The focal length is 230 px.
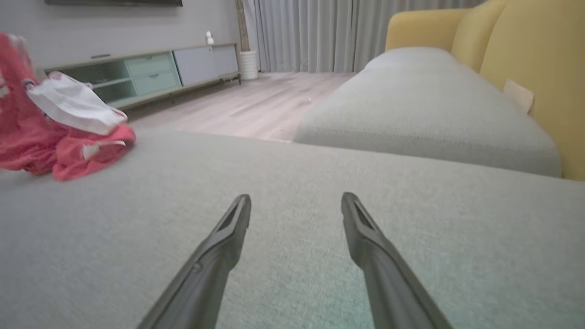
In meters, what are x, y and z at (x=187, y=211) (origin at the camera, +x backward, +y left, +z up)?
(-0.217, 0.102, -0.028)

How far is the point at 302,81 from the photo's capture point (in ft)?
9.782

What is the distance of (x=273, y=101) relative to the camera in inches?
85.18

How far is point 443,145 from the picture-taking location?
1.430 ft

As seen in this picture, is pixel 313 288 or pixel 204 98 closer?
pixel 313 288

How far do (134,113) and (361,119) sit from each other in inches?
93.49

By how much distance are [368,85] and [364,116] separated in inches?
11.08

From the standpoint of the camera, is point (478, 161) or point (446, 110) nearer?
point (478, 161)

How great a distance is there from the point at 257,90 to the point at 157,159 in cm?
254.6

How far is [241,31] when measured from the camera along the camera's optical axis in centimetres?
306.9

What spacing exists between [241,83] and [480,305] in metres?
3.390

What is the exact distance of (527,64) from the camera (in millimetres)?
637

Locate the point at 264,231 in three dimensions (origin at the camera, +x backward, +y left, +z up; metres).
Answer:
(-0.186, 0.023, -0.041)

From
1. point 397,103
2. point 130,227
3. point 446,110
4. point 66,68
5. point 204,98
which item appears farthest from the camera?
point 204,98

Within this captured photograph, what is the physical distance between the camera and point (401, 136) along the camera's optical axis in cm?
46.7

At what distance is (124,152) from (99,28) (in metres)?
2.361

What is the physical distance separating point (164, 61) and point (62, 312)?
7.971 ft

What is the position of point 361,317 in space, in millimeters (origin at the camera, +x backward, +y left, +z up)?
(-126, -39, -77)

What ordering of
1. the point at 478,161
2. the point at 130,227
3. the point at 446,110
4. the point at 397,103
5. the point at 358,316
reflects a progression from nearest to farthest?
the point at 358,316 < the point at 130,227 < the point at 478,161 < the point at 446,110 < the point at 397,103

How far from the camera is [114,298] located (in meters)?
0.149

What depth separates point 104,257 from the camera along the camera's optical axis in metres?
0.179

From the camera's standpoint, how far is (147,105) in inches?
92.22

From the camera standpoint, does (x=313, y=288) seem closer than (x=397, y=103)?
Yes
